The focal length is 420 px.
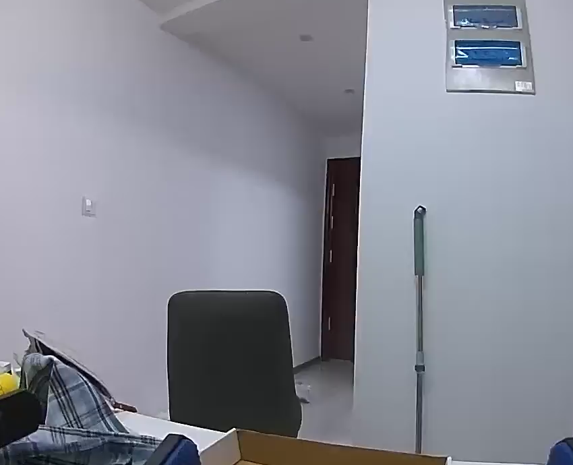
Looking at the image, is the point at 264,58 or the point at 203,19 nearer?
the point at 203,19

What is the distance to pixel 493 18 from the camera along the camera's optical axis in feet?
4.409

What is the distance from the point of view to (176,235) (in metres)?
2.480

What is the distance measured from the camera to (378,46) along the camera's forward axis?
1558 millimetres

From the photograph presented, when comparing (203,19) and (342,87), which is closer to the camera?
(203,19)

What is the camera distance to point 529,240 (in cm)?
121.4

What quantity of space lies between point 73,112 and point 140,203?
0.663 metres

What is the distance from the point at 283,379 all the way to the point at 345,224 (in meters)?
3.298

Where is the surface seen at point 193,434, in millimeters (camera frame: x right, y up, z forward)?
(-142, -274, 526)

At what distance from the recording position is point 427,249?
1380 millimetres

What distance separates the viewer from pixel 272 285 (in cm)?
350.9

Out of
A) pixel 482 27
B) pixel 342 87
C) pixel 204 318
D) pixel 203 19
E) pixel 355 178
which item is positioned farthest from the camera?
pixel 355 178

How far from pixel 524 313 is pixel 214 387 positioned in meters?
1.024

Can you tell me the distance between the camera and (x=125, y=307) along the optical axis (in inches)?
82.21

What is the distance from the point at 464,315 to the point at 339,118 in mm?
3145

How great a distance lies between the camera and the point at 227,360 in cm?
113.6

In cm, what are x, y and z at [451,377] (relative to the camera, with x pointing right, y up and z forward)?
(56.4, -49.2, 127.6)

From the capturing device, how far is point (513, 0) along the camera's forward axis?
1.313 m

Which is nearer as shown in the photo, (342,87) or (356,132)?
(342,87)

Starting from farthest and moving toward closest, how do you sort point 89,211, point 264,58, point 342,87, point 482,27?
point 342,87
point 264,58
point 89,211
point 482,27

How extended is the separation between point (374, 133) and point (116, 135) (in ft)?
4.402

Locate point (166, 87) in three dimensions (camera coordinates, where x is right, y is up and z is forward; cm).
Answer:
(-74.8, 89.9, 235.5)

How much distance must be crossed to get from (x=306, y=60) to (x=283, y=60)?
16.4 cm
